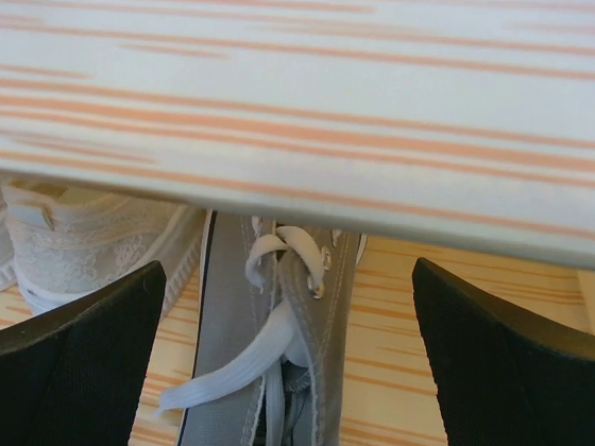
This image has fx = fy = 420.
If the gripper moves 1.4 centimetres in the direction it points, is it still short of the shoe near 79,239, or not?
yes
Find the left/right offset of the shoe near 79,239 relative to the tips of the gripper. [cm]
About 9 centimetres left, I think.
